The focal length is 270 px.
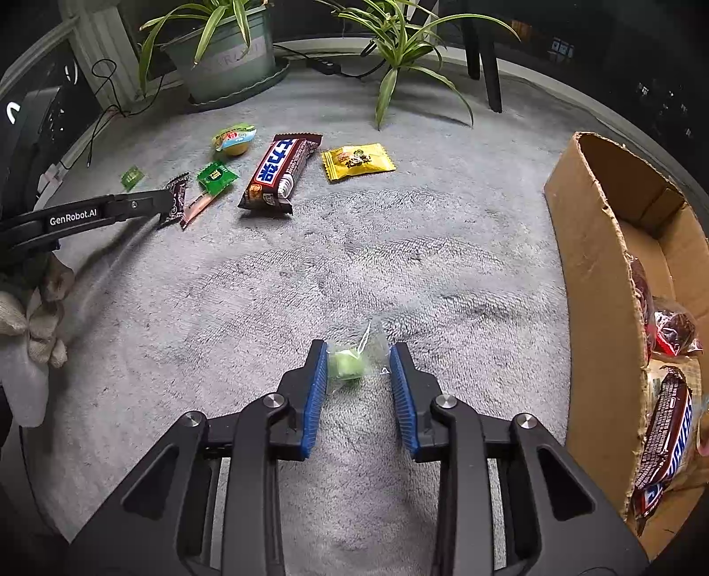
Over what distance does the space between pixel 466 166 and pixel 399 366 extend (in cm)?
15.7

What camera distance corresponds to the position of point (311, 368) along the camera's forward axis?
3.85 inches

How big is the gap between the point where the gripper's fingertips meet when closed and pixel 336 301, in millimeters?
30

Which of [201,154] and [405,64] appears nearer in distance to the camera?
[405,64]

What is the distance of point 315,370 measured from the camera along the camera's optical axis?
98 mm

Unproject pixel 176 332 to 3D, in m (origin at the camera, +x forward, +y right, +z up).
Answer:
(0.139, -0.109, -0.032)

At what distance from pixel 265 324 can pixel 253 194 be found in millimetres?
82

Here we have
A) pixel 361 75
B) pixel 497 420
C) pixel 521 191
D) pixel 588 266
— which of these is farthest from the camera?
pixel 361 75

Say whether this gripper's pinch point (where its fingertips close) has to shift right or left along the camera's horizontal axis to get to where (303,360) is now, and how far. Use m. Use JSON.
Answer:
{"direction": "left", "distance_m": 0.027}

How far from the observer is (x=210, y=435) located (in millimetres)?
63

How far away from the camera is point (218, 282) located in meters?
0.15

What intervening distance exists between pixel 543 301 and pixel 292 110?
273 millimetres

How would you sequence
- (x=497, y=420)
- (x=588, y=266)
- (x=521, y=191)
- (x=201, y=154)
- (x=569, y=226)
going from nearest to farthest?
(x=497, y=420) → (x=588, y=266) → (x=569, y=226) → (x=521, y=191) → (x=201, y=154)

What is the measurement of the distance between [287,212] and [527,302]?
0.15 metres

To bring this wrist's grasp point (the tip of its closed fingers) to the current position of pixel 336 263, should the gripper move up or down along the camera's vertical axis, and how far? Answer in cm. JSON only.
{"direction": "up", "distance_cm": 4.6}

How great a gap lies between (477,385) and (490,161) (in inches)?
6.58

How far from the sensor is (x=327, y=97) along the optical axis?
0.24 metres

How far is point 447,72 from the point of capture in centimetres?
27.0

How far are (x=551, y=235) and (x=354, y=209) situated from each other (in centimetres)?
13.7

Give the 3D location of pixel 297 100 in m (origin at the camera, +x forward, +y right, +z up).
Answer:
(0.245, -0.062, 0.194)

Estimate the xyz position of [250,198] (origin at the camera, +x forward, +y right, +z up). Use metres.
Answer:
(0.161, -0.067, 0.052)

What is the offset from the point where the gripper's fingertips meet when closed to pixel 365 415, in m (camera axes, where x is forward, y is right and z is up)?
(-0.014, 0.003, -0.026)

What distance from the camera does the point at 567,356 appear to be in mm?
115

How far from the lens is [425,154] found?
18.9 centimetres

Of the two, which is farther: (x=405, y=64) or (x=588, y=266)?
(x=405, y=64)

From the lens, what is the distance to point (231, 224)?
17.1cm
